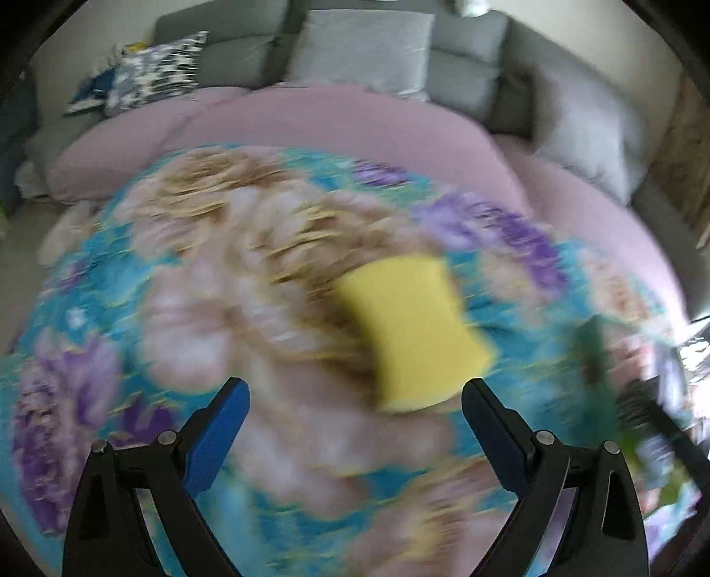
Operator: Say how far the spot at pixel <326, 505> is from the spot at pixel <165, 419>.
Options: 11.4 centimetres | 6.4 centimetres
Robot: 11.4 centimetres
Operator: Is the spot at pixel <384, 361> nearer the camera than the spot at pixel <517, 194>, or is it the reverse?
Options: the spot at pixel <517, 194> | the spot at pixel <384, 361>
Robot: the spot at pixel <384, 361>
Operator: Is it the case that the spot at pixel <165, 419> is closer to the camera than the spot at pixel <143, 279>?
Options: Yes | No
Robot: Yes
